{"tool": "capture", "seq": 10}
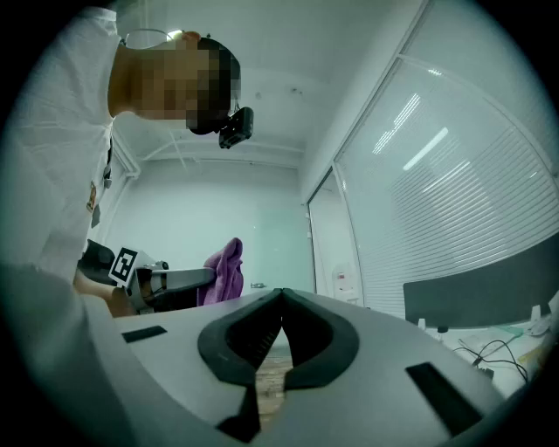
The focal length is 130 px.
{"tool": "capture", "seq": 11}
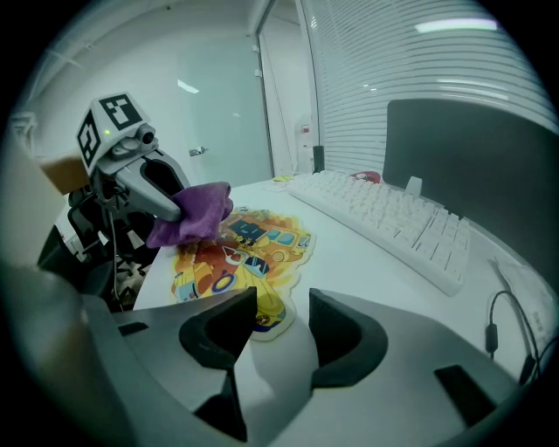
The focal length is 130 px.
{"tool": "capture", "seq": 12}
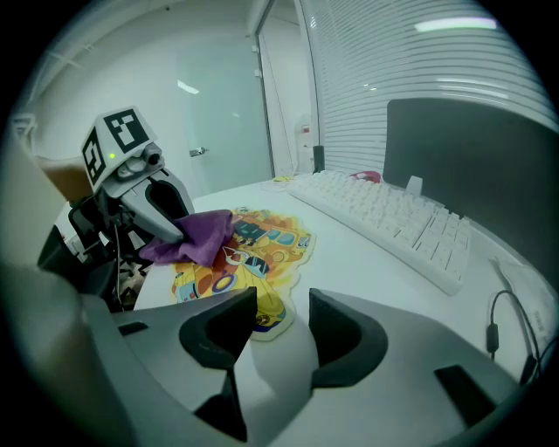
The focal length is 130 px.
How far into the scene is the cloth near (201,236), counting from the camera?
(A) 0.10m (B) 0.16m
B
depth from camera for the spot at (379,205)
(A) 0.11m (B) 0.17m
B
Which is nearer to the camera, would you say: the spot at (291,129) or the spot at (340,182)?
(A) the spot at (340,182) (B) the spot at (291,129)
A
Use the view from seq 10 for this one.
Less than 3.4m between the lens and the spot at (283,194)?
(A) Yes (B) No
A
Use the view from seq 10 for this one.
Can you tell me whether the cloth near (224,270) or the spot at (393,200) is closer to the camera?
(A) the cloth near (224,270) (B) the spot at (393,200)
A
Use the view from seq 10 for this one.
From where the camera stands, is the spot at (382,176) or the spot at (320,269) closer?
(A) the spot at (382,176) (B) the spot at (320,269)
A
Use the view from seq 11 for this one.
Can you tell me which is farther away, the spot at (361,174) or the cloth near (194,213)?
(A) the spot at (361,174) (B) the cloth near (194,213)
A
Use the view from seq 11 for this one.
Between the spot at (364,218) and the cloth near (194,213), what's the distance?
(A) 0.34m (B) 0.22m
B
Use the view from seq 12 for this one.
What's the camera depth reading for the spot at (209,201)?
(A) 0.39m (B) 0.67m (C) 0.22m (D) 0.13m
A
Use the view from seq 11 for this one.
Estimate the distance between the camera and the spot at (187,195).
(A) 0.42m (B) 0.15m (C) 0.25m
B
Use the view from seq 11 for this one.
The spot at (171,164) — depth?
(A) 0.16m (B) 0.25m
A
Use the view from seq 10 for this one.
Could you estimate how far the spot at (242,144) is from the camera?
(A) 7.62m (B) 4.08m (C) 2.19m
C
